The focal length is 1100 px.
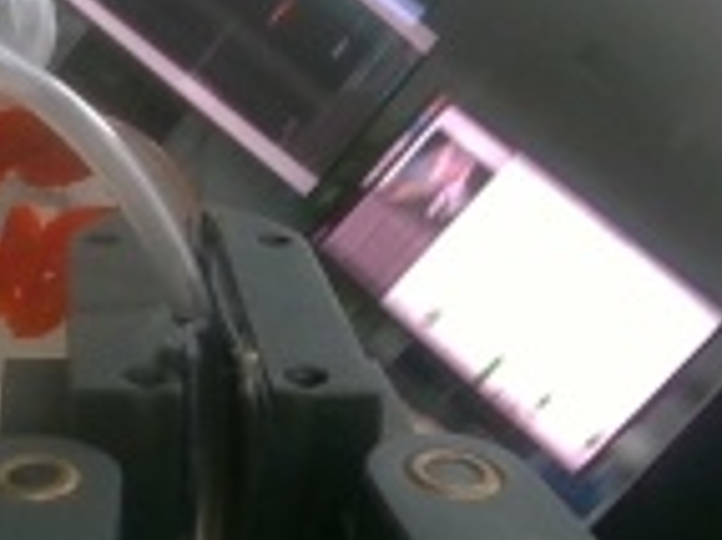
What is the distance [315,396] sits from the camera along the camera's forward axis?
3.02 inches

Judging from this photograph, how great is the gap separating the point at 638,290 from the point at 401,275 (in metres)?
0.361

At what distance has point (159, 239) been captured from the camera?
0.098 meters

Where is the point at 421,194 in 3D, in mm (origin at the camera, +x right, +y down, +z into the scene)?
(91, -127, 1908)

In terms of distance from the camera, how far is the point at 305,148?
1.898m

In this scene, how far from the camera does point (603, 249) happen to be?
1.902 metres

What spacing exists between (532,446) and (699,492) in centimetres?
58.3

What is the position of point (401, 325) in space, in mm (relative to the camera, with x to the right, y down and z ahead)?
(57, 92, 1928)

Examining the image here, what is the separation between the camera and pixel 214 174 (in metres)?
1.923

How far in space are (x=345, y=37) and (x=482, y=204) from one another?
0.355m

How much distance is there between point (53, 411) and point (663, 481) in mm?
1335

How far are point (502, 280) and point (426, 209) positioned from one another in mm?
166

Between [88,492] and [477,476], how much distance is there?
25 mm

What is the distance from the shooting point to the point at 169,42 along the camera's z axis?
1.850 m

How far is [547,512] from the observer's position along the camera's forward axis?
0.071 meters

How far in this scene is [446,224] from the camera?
1910 millimetres

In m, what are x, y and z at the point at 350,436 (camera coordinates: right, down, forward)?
(-0.001, 0.011, 0.078)

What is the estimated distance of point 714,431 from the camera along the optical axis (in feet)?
4.416
